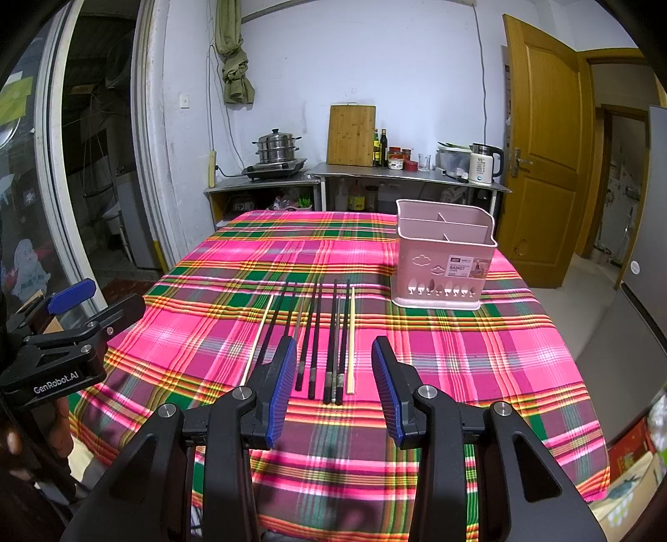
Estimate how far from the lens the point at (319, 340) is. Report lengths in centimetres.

About 32.8 cm

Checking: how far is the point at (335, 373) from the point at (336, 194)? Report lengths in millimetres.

About 1545 mm

